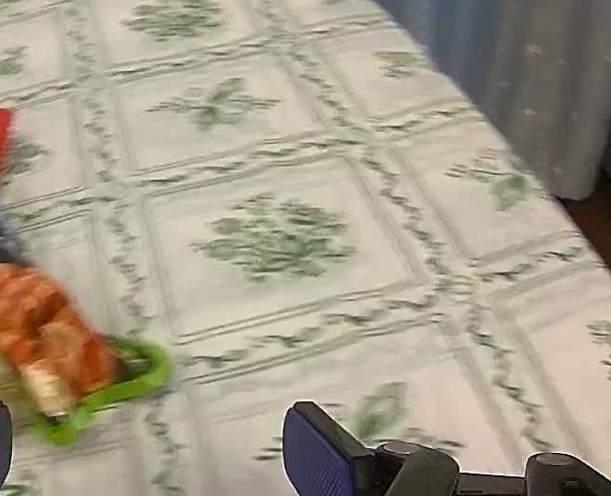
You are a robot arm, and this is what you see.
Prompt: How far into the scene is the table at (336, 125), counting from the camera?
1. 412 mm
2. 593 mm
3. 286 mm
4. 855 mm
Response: 3

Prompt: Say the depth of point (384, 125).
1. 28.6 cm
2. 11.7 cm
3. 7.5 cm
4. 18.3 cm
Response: 1

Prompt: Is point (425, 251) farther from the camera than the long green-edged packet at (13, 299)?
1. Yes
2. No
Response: 1

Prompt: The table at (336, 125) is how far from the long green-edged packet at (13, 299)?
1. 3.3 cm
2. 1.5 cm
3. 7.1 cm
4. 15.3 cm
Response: 4

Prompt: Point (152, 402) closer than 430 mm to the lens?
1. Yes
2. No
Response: 1

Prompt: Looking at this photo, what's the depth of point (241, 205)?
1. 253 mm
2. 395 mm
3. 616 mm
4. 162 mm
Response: 1

